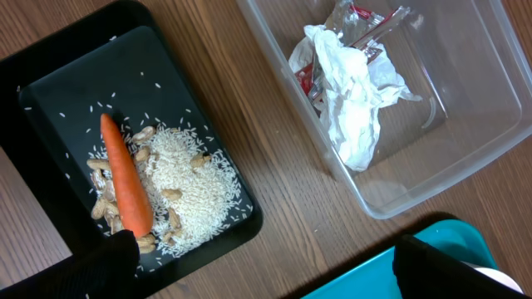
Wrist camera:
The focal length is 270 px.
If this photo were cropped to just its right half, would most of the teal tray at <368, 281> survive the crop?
Yes.
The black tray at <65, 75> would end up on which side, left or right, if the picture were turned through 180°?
Right.
